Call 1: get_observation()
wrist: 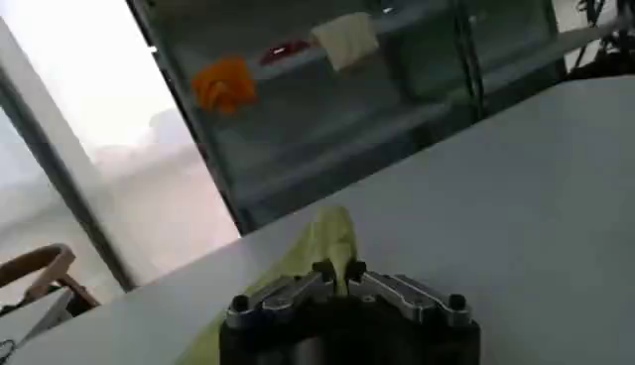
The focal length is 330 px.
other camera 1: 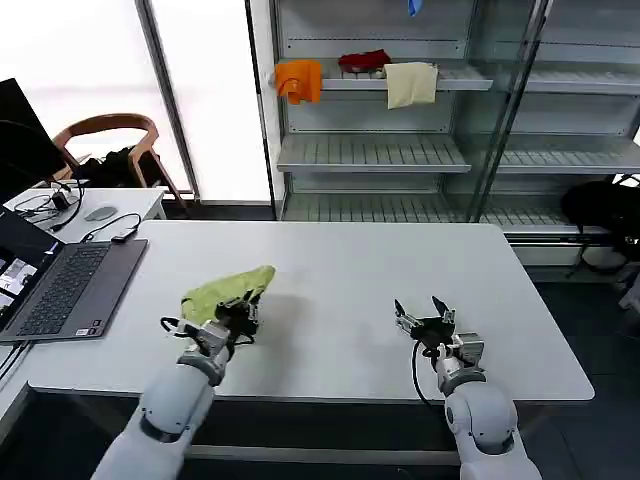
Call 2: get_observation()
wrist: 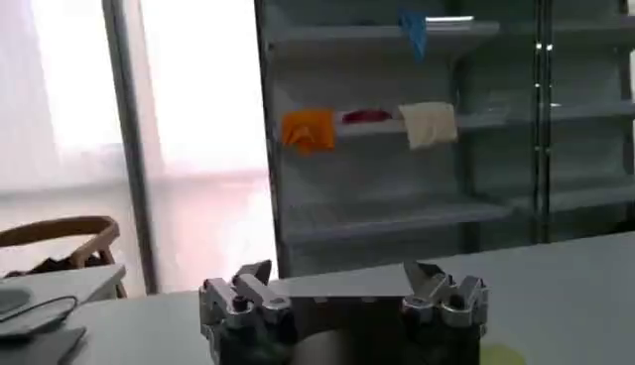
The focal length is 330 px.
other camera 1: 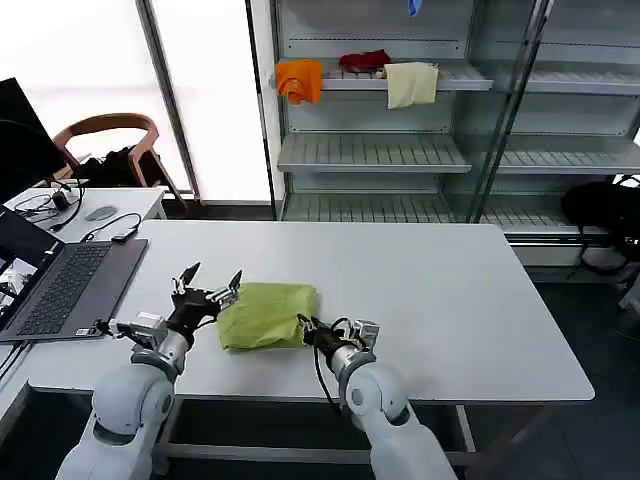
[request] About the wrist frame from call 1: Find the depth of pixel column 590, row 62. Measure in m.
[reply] 1.743 m
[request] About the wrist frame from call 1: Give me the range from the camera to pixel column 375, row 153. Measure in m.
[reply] 1.595 m
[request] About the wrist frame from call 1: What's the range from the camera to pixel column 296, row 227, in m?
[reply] 0.554 m
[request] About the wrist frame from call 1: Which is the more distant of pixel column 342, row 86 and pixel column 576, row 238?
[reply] pixel column 342, row 86
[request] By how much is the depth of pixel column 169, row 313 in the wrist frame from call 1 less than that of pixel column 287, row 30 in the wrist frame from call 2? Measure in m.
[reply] 0.693 m
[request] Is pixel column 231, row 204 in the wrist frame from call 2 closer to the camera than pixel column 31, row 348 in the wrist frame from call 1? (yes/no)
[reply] no
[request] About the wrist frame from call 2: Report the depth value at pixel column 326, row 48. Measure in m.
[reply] 1.271 m
